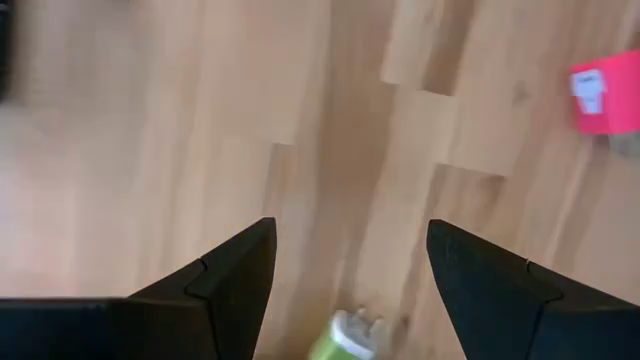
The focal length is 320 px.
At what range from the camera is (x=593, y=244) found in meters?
0.202

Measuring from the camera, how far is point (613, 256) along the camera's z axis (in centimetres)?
20.3

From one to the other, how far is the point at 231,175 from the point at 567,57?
0.687 ft

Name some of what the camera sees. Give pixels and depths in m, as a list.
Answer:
- green charger plug [343,339]: 0.191 m

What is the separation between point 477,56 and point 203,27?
0.524 ft

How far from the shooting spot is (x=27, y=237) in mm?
218

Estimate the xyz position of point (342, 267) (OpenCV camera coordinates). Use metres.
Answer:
(0.013, 0.056, 0.212)

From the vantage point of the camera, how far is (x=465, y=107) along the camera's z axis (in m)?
0.190

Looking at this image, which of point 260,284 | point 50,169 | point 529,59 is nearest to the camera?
point 260,284

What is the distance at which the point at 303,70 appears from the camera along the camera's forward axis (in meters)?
0.190

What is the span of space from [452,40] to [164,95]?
0.173 meters

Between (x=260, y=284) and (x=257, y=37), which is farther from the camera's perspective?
(x=257, y=37)

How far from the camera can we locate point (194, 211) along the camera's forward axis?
0.209m

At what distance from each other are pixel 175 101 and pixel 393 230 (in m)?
0.157

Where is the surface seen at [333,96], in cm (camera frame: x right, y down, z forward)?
(0.7, -5.1, 19.2)

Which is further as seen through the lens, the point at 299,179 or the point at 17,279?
the point at 17,279

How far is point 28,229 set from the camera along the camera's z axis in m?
0.217

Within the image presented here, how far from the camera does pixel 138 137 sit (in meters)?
0.202
